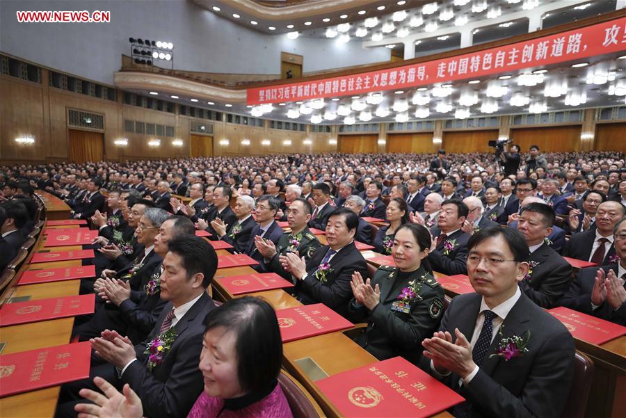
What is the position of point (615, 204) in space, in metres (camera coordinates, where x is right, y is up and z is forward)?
(2.63, 0.04, 3.00)

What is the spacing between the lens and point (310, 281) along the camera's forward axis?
2.47 meters

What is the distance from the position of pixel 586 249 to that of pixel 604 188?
2680 millimetres

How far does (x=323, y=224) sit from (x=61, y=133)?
14399mm

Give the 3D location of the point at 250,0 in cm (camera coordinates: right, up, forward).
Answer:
(-355, 1176, 1944)

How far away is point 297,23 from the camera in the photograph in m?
20.3

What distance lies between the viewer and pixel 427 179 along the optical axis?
8203 mm

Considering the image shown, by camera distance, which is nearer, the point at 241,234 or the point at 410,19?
the point at 241,234

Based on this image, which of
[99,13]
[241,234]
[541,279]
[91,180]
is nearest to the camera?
[541,279]

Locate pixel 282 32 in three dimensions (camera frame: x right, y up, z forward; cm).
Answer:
(-201, 1176, 2295)

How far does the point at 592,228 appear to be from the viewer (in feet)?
10.9

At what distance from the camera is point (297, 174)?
11.2 m

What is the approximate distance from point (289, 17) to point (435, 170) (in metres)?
14.2

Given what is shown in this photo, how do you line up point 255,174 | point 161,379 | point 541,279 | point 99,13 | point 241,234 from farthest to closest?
point 99,13 > point 255,174 > point 241,234 > point 541,279 > point 161,379

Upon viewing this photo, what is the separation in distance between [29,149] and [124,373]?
50.6 ft

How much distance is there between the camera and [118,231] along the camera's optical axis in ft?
13.1

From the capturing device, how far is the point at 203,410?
1162mm

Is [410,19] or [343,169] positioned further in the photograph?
[410,19]

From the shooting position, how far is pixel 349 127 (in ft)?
90.0

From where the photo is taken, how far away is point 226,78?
21688 mm

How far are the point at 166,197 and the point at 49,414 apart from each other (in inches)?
213

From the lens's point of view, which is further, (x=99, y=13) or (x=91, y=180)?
(x=99, y=13)

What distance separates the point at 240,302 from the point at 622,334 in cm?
197
